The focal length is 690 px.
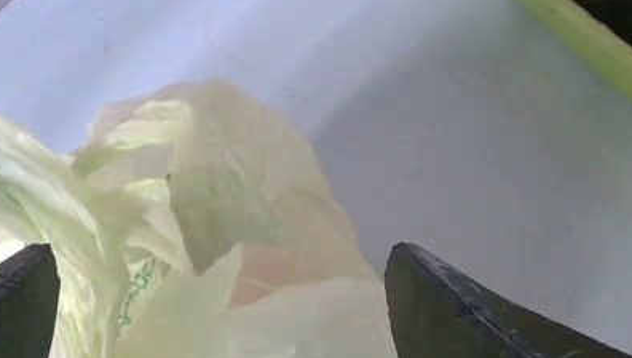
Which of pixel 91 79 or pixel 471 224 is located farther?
pixel 91 79

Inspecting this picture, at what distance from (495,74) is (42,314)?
42.9 cm

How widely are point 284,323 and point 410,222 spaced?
25.8 centimetres

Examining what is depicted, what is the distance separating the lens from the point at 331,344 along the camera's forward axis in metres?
0.227

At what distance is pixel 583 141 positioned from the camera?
465 mm

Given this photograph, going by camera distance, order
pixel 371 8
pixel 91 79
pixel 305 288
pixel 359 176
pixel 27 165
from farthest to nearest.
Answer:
pixel 91 79
pixel 371 8
pixel 359 176
pixel 305 288
pixel 27 165

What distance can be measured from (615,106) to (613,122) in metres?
0.012

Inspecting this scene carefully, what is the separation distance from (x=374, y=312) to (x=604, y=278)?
0.769 ft

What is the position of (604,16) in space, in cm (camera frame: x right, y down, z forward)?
(17.5, -10.0, 44.8)

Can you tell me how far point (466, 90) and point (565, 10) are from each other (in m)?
0.099

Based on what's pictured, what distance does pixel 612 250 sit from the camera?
0.429m

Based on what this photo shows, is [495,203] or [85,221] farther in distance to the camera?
[495,203]

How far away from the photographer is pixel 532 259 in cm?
43.8

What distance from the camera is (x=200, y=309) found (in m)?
0.223

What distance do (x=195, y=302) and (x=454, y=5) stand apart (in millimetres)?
393

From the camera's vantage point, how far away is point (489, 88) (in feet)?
1.649

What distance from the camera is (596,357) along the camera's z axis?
91 millimetres

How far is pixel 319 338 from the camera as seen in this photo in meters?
0.225

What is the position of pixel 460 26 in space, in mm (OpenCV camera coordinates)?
(106, -115, 534)

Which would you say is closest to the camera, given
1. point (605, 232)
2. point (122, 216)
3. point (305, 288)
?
point (122, 216)

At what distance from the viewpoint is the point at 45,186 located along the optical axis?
0.185 metres

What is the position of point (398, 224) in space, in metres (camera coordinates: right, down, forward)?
(0.053, 0.030, 0.472)
